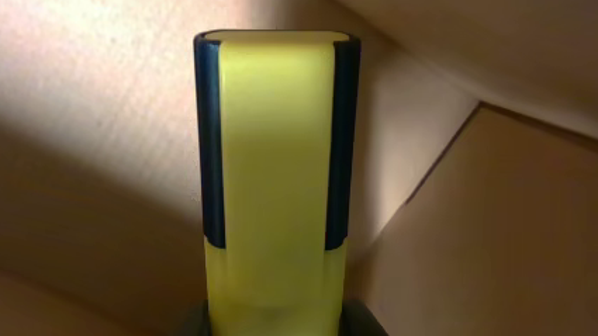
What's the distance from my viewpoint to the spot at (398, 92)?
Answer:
About 14.6 centimeters.
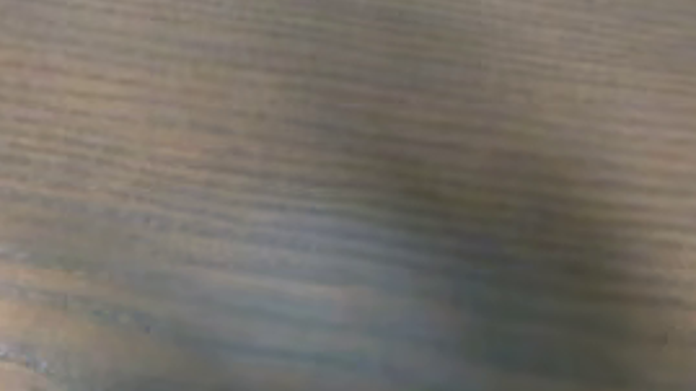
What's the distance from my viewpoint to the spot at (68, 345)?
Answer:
About 18.9 centimeters.
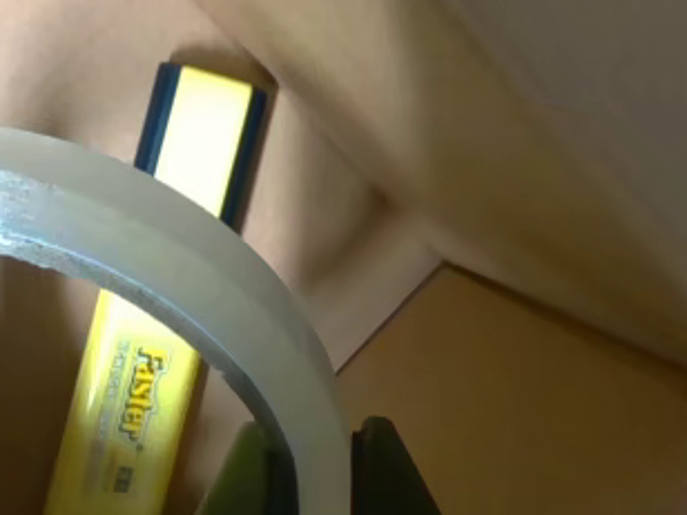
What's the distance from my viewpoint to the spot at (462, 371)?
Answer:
About 14.7 centimeters.
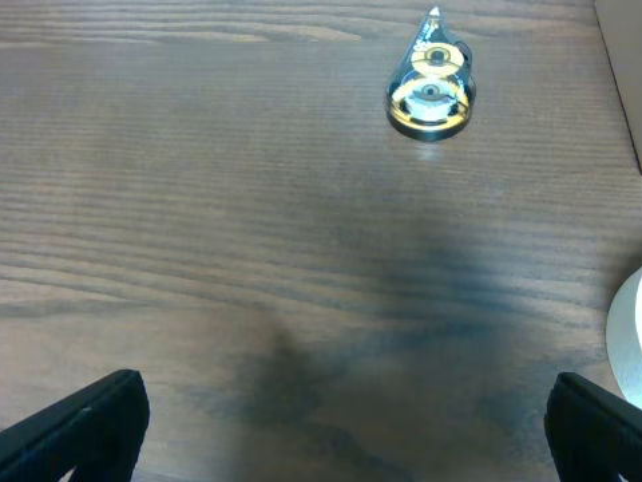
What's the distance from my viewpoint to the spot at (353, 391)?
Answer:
About 17.1 centimeters.
